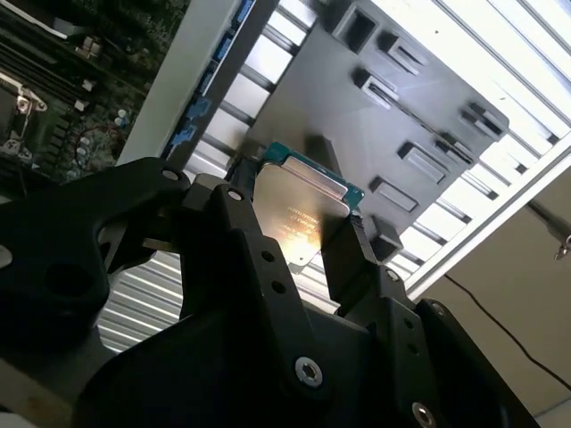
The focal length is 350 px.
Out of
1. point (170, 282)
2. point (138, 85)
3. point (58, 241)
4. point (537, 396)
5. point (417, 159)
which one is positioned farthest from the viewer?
point (537, 396)

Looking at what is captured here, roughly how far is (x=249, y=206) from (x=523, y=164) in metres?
0.395

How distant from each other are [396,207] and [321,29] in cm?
19.9

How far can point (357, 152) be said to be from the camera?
36.8cm

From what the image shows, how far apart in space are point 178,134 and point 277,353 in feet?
0.577

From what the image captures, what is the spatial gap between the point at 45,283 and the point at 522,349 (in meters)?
2.260

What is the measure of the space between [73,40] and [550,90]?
0.421 metres

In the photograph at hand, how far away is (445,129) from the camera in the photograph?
0.356 metres

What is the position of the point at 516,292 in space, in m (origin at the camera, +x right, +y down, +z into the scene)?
(1.050, 0.358, 1.586)

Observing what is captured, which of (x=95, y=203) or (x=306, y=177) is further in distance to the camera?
(x=306, y=177)

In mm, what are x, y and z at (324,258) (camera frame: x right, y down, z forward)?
(17, 19, 152)

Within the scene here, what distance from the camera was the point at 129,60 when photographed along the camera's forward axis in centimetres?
30.0

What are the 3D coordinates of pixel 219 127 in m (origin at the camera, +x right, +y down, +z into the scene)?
(-0.065, -0.087, 0.356)

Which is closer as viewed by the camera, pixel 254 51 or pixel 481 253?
pixel 254 51

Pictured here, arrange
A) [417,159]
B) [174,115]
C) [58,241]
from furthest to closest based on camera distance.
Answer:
[417,159] > [174,115] > [58,241]

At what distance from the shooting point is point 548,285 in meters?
1.566

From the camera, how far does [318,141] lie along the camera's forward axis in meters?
0.359

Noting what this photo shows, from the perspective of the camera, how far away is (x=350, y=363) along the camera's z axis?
0.079 metres

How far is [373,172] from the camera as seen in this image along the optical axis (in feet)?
1.247

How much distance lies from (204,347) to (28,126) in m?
0.361

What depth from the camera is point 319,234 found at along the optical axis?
0.152m

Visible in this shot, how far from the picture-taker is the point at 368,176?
382 millimetres

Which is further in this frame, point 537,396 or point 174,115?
point 537,396
